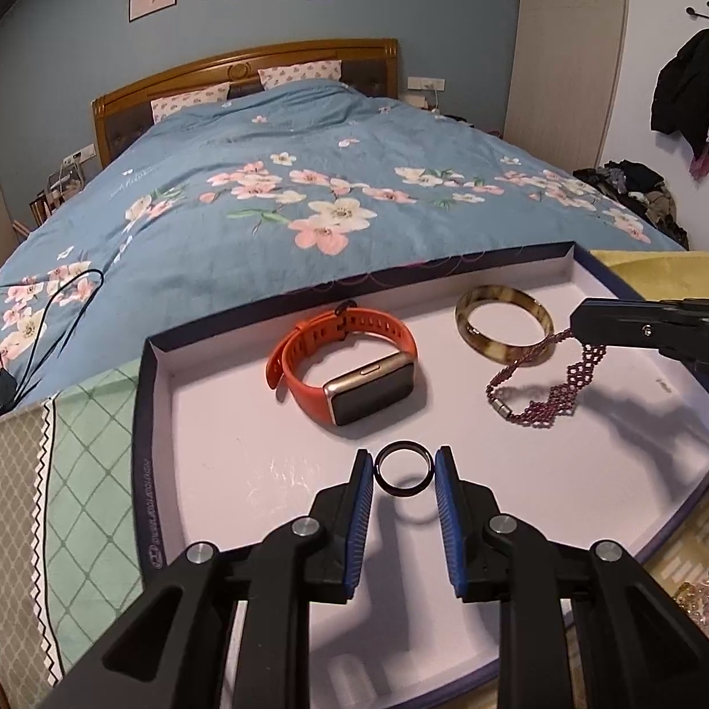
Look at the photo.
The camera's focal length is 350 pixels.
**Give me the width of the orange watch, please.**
About 0.064 m

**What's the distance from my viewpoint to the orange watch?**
About 0.151 m

